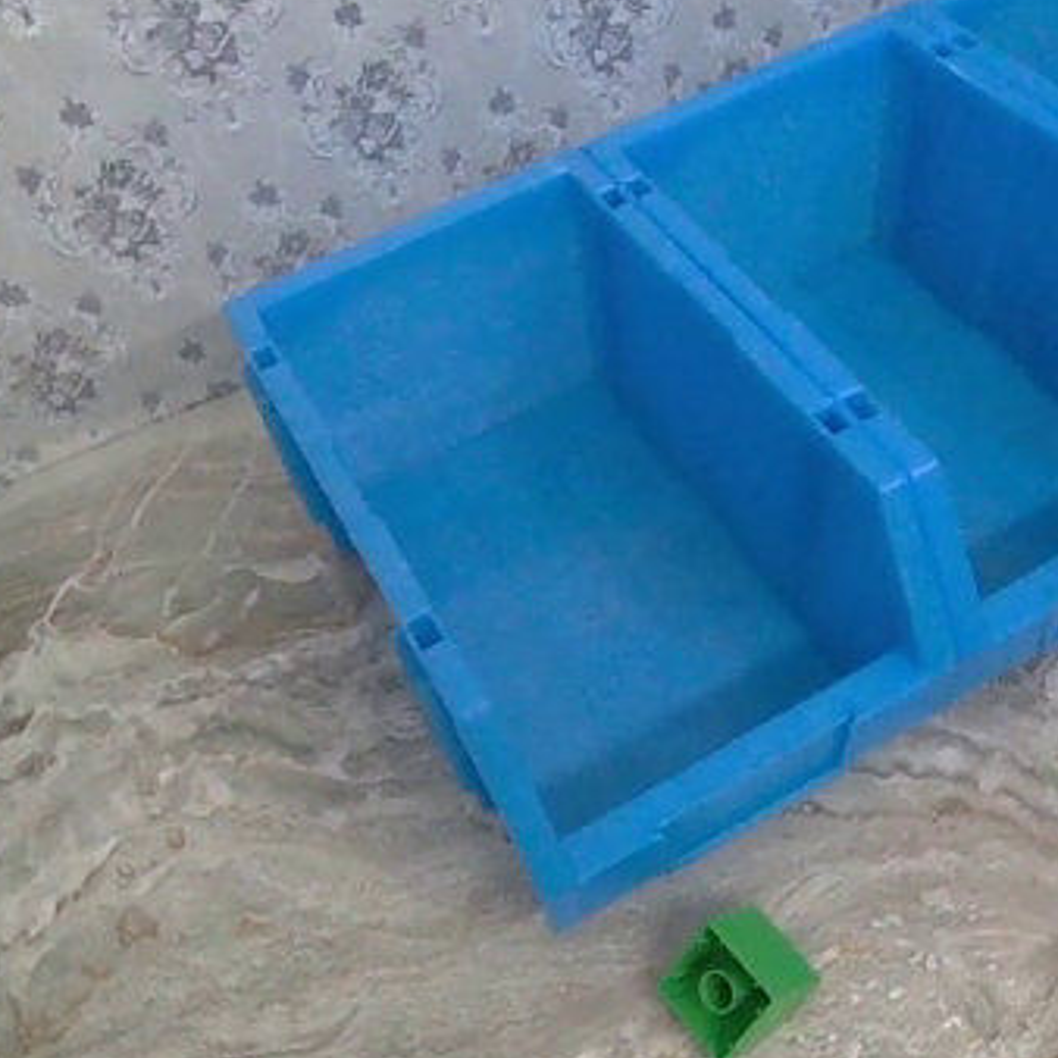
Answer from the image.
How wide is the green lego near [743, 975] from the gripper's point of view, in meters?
0.041 m
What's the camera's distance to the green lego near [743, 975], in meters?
0.375 m
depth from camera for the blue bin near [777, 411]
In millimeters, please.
401 mm
